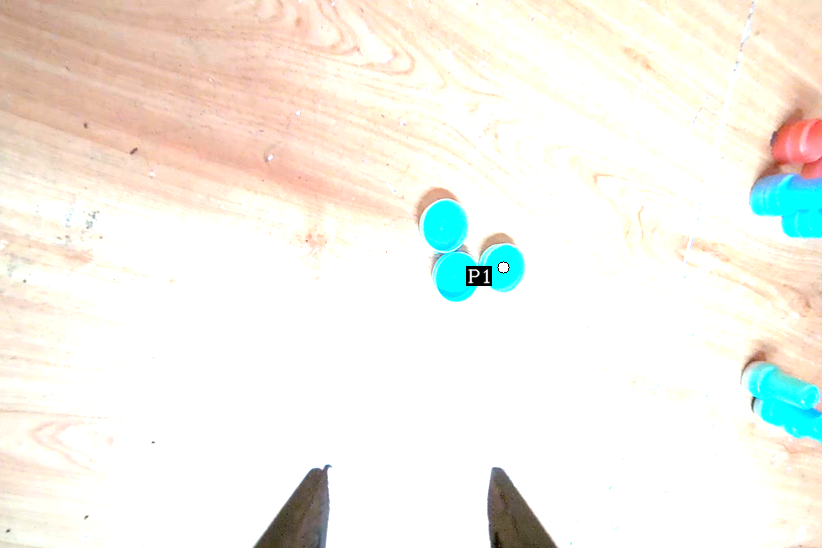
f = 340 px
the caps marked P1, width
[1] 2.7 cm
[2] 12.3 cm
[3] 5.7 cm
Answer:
[1]
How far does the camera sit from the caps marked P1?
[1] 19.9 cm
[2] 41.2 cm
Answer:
[1]
